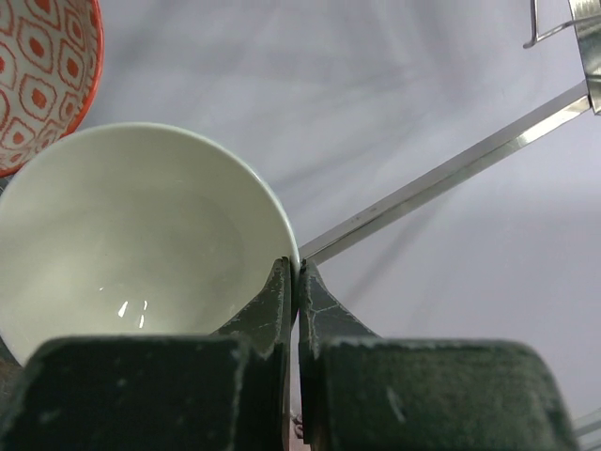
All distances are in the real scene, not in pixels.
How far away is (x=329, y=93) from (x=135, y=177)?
0.178 meters

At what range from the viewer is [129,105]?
26.5 centimetres

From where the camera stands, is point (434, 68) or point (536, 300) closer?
point (434, 68)

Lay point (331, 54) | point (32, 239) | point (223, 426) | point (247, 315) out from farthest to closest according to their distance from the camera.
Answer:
point (331, 54), point (32, 239), point (247, 315), point (223, 426)

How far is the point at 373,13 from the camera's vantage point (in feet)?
0.861

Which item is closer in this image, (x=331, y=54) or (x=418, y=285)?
(x=331, y=54)

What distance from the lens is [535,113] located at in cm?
23.0

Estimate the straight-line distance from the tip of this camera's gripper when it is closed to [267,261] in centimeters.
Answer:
1.5

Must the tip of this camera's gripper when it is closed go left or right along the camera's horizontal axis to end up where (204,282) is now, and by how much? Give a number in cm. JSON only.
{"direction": "left", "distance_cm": 4.3}

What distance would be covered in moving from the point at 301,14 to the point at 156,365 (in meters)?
0.277

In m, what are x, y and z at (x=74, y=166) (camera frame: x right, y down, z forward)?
(-0.082, -0.022, 0.133)

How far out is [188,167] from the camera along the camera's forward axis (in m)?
0.145

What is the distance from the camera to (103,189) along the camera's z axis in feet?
0.479

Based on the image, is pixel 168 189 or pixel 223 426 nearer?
pixel 223 426

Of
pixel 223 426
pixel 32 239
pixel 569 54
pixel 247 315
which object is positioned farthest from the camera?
pixel 569 54

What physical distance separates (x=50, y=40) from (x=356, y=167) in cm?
21.4

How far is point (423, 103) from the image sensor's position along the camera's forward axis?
0.290m

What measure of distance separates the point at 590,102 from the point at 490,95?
0.087 meters

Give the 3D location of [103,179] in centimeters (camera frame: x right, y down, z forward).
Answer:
(-7.7, -1.8, 14.3)

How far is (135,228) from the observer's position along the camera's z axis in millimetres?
161

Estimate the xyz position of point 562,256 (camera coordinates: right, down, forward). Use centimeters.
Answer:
(26.3, 3.0, 36.4)

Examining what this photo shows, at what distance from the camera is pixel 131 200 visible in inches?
6.05

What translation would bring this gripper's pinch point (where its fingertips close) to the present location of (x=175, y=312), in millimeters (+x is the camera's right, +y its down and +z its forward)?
(-56, 23, 19)

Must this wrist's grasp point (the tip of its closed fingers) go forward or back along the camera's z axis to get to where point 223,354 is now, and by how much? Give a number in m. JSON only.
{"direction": "back", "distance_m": 0.116}

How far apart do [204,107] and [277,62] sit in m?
0.063

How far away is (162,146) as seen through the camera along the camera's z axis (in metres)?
0.136
